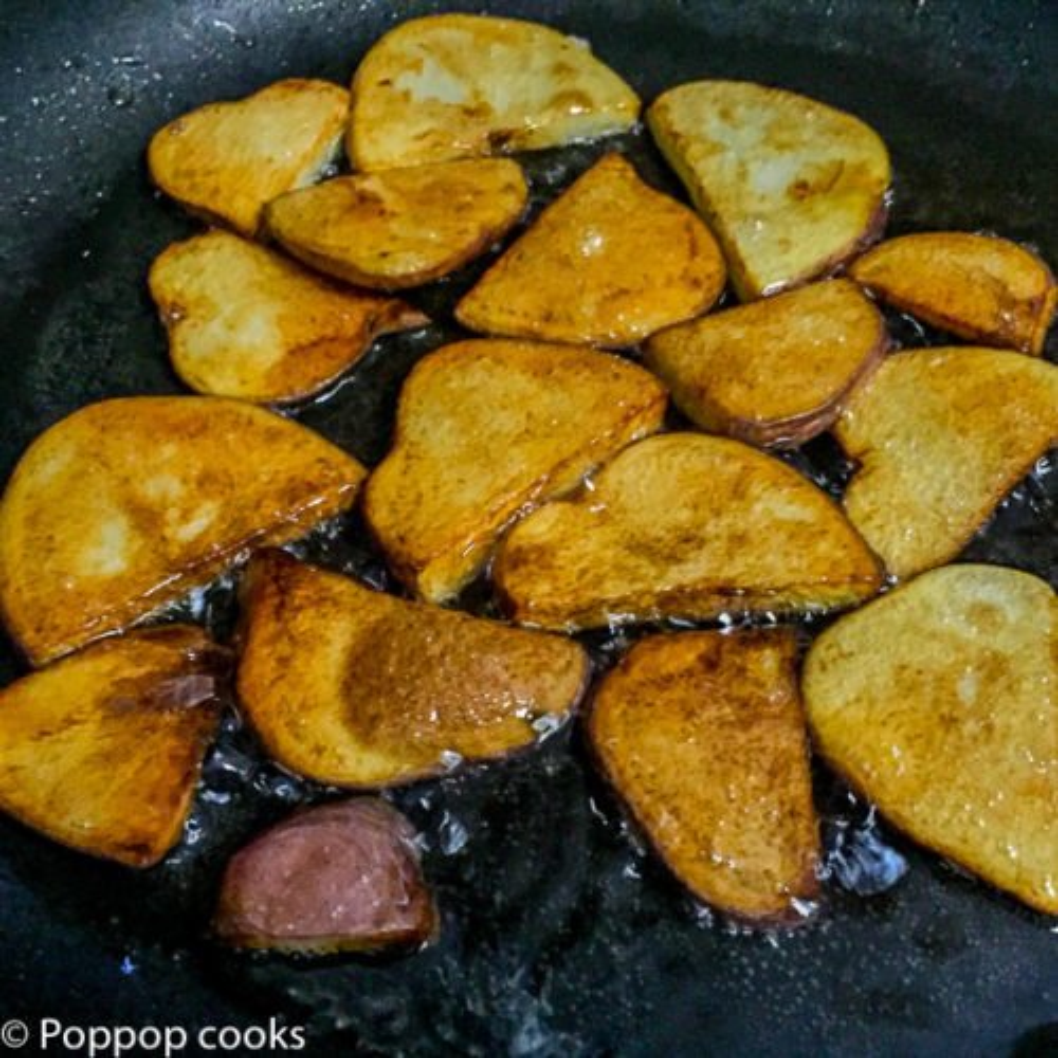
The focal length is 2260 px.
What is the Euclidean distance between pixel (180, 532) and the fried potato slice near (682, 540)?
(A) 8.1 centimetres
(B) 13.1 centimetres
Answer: (A) 8.1 centimetres
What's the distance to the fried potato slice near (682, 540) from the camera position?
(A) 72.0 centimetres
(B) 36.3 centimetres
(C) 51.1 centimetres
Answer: (B) 36.3 centimetres
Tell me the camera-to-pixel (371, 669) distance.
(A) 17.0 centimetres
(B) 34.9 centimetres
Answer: (B) 34.9 centimetres
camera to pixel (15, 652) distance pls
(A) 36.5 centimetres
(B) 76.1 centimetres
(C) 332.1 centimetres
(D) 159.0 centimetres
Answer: (A) 36.5 centimetres
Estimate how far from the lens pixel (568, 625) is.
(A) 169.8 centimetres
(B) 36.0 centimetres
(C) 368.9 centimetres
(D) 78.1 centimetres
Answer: (B) 36.0 centimetres
